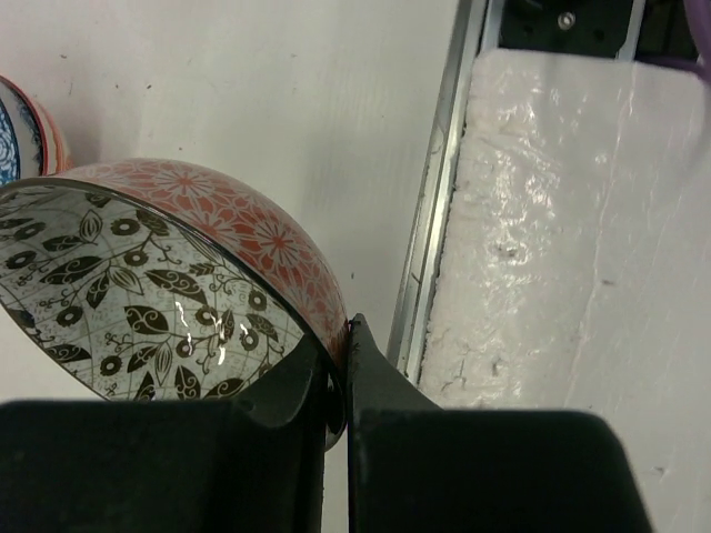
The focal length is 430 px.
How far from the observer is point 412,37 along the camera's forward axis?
0.906ft

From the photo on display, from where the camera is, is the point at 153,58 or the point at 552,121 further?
the point at 153,58

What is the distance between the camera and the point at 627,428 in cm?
25.7

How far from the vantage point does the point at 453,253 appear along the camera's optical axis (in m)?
0.27

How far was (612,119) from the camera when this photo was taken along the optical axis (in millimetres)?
253

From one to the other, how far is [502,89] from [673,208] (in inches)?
4.80

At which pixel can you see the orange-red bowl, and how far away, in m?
(239,228), 0.097 m

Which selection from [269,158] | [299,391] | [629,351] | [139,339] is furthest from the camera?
[269,158]

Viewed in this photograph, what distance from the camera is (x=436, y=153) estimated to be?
275 mm

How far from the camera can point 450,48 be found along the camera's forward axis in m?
0.27

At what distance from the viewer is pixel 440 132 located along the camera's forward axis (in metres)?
0.28

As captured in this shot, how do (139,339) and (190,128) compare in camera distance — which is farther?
(190,128)

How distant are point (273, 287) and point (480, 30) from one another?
0.25 metres

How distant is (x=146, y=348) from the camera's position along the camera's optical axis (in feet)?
0.53

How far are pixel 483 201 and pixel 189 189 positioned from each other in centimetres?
20.4

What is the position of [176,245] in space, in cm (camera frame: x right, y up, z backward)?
(-6.7, 0.9, -15.5)

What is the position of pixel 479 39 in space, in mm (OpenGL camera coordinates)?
(73, 145, -269)

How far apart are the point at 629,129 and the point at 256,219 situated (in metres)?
0.25
